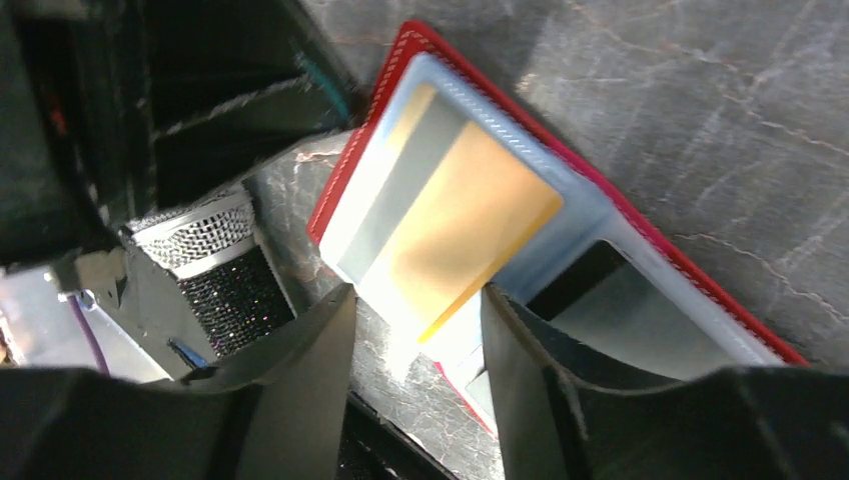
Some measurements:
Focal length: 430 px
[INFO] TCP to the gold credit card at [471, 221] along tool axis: 0.01m
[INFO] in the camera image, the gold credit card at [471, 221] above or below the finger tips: above
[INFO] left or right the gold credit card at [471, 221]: right
